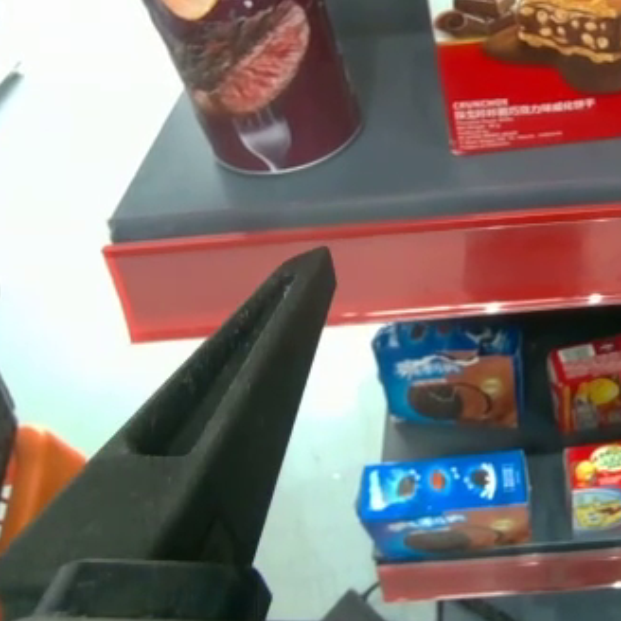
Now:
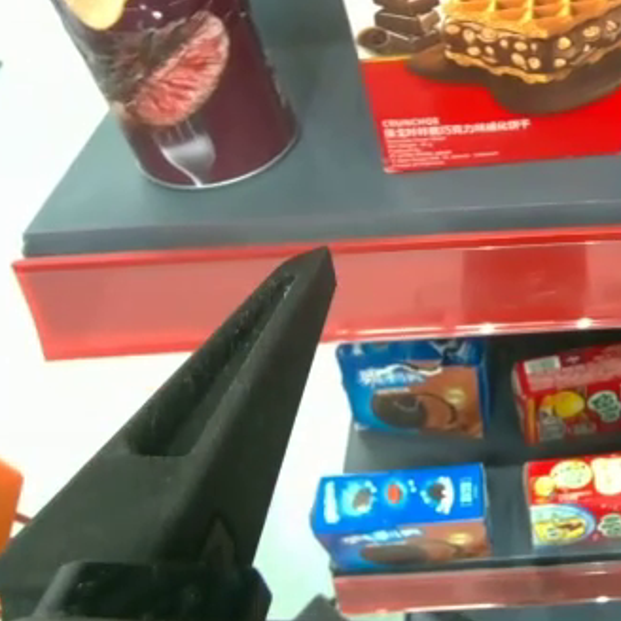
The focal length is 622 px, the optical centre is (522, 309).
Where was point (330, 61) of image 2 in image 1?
[384, 53]
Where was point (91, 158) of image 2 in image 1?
[167, 147]
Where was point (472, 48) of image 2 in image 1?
[544, 29]
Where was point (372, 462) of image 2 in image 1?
[408, 453]
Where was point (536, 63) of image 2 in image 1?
[604, 42]
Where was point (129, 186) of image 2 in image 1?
[206, 172]
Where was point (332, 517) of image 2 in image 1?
[378, 505]
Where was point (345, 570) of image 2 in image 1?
[389, 558]
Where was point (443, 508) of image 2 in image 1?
[487, 493]
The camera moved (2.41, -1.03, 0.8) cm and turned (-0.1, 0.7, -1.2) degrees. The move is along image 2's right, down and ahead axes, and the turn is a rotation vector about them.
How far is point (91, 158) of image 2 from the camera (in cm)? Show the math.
Same point in image 1: (167, 147)
Lens distortion: small
Without the rotation = (167, 147) rotated by (0.1, -0.7, 1.2) degrees = (160, 137)
Parallax in x = 160 − 91 = 69 px
Pixels from centre = 160 − 522 = -362 px
Depth = (focal length × move right − pixels from centre × move ahead) ÷ parallax = (622 × 2.41 − (-362) × 0.8) ÷ 69 = (1499.02 − (-289.6)) ÷ 69 = 1788.62 ÷ 69 = 25.9 cm
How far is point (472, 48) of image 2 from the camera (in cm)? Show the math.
Same point in image 1: (544, 29)
Lens distortion: small
Without the rotation = (544, 29) rotated by (0.1, -0.7, 1.2) degrees = (542, 28)
Parallax in x = 542 − 472 = 70 px
Pixels from centre = 542 − 522 = 20 px
Depth = (focal length × move right − pixels from centre × move ahead) ÷ parallax = (622 × 2.41 − 20 × 0.8) ÷ 70 = (1499.02 − 16) ÷ 70 = 1483.02 ÷ 70 = 21.2 cm
